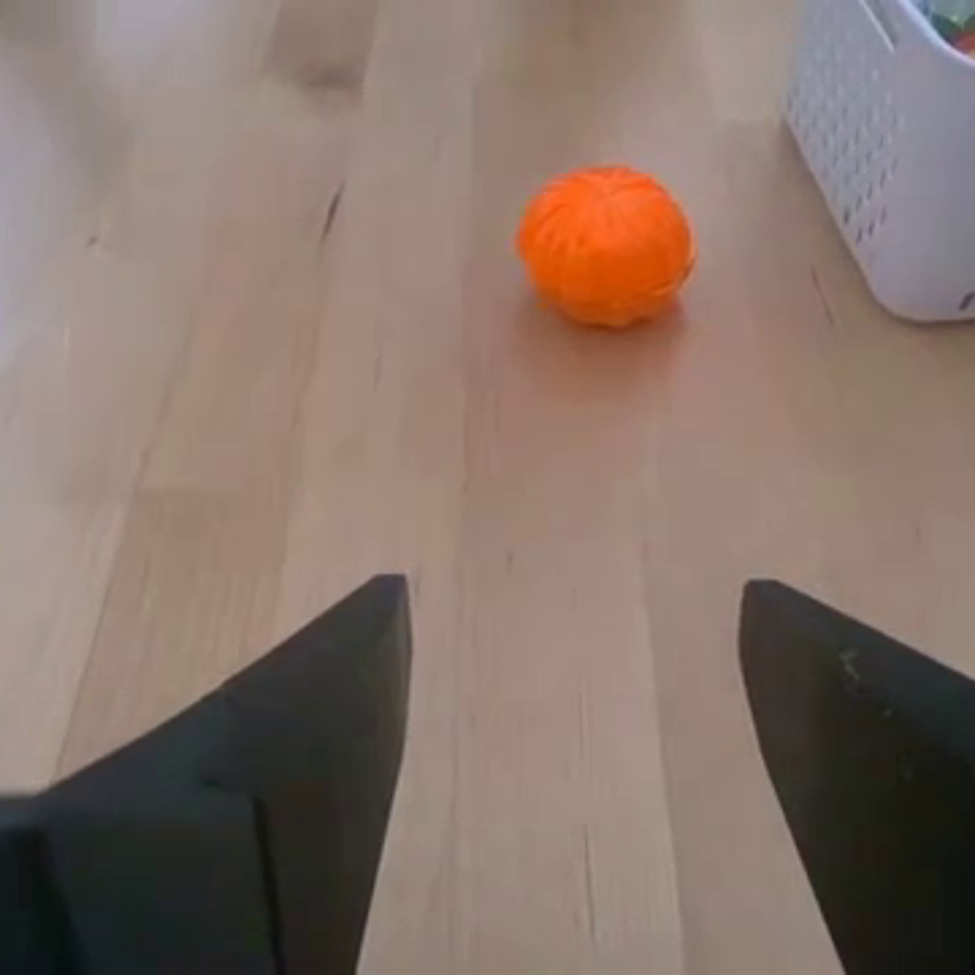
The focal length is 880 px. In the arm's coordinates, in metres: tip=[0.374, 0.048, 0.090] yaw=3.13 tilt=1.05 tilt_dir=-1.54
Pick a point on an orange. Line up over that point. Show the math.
Orange: pixel (602, 242)
Spot straight below the gripper: (589, 866)
Offset right in the image ≈ 0.013 m
Offset up in the image ≈ 0.160 m
Image right, in the arm's axes = (cos(yaw), sin(yaw)) = (cos(3.13), sin(3.13)) = (-1.000, 0.012)
Image up, in the arm's axes = (-sin(yaw), cos(yaw)) = (-0.012, -1.000)
Move = offset right * image right + offset up * image up = 0.013 * (-1.000, 0.012) + 0.160 * (-0.012, -1.000) = (-0.015, -0.160) m
Goal = tip + move = (0.374, 0.048) + (-0.015, -0.160) = (0.359, -0.112) m
Length of the move = sqrt((-0.015)^2 + (-0.160)^2) = 0.161 m
Already lined up (within 0.02 m)? 0.161 >= 0.02, so no
